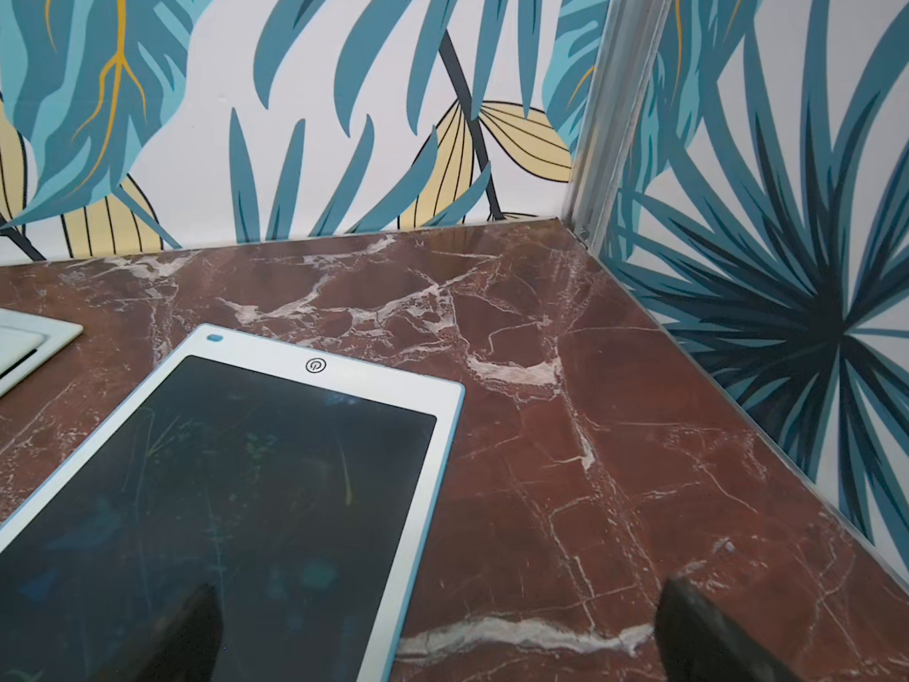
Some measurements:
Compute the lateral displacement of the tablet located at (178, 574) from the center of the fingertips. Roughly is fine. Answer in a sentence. To line the gripper up with the tablet located at (178, 574), it needs to move 5 inches left.
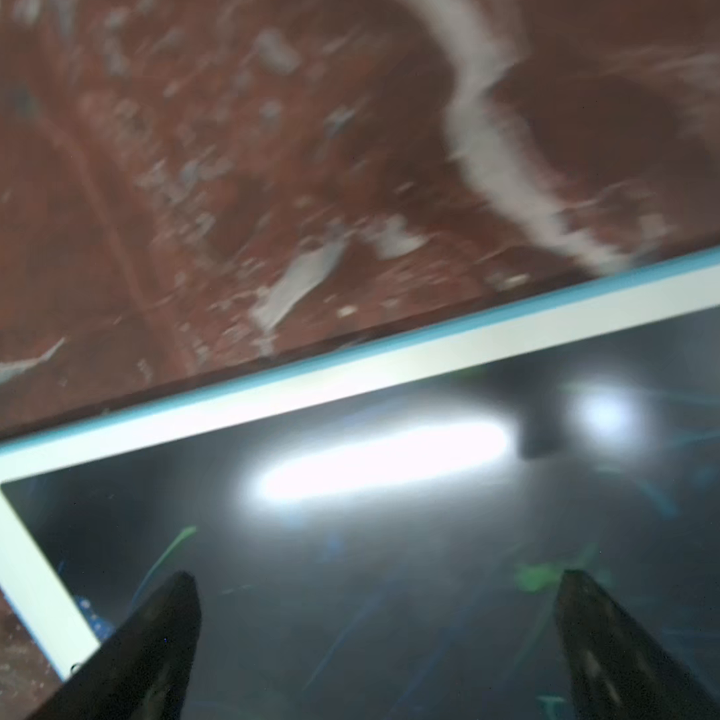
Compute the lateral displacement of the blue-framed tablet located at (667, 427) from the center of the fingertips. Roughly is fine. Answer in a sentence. To line the gripper up with the blue-framed tablet located at (667, 427), it needs to move 3 inches right.
